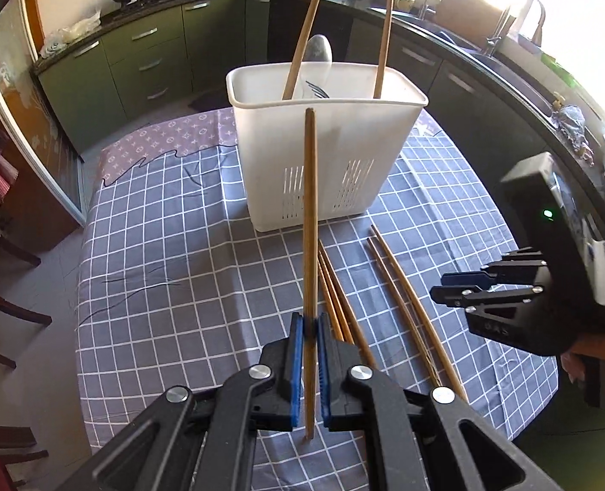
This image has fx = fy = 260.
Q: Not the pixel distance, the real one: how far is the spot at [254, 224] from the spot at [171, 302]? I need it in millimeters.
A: 116 millimeters.
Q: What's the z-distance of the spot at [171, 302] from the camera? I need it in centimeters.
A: 23.4 centimeters.
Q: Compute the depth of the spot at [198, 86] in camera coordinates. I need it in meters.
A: 1.442 meters.
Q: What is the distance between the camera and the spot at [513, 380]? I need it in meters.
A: 0.214 meters.
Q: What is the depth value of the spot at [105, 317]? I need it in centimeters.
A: 21.6 centimeters.
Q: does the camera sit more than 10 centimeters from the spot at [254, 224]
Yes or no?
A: Yes.
